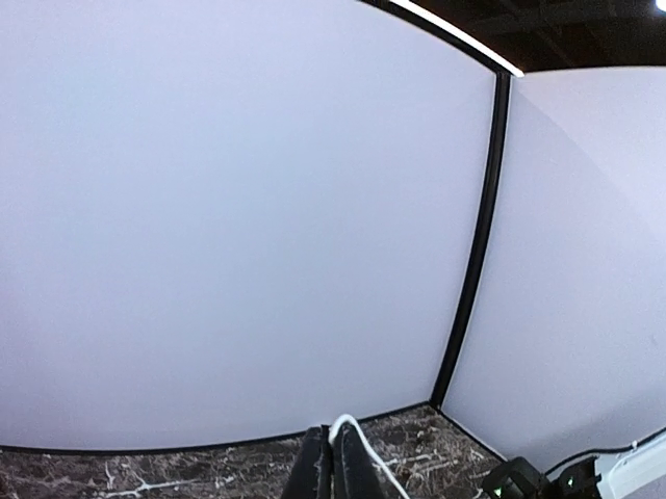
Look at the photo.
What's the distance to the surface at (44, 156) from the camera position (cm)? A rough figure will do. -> Its depth is about 42 centimetres.
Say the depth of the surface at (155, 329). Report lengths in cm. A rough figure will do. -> Its depth is about 57 centimetres.
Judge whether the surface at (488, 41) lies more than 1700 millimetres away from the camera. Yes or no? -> yes
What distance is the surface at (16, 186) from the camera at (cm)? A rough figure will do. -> The camera is 41 centimetres from the surface at (16, 186).
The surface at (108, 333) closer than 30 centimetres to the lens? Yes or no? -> no
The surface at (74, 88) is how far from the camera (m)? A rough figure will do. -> Roughly 0.42 metres.
